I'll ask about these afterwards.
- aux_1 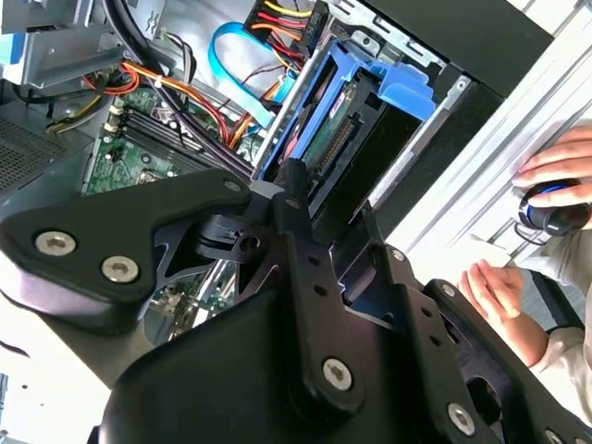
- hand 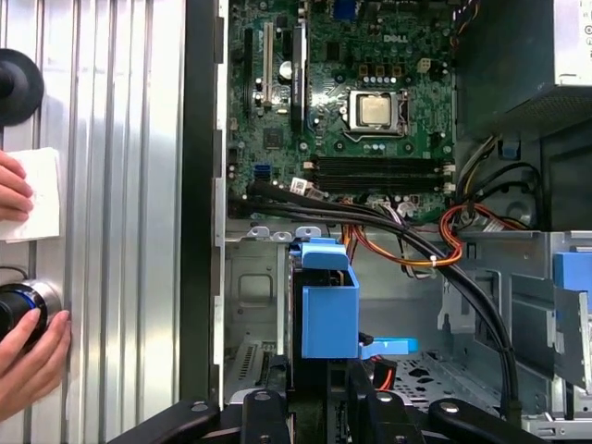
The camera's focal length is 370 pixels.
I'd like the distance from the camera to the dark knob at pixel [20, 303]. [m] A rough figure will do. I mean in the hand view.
About 0.36 m.

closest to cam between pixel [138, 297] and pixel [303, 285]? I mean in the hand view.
Pixel [303, 285].

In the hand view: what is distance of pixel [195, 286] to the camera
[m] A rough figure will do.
About 0.23 m.

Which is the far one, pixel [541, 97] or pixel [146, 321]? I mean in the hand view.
Pixel [146, 321].

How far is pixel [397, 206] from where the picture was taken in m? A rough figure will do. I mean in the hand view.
About 0.38 m.

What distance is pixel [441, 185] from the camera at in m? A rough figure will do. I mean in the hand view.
About 0.39 m.

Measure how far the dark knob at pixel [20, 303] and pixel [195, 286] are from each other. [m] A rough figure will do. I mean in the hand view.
About 0.25 m.

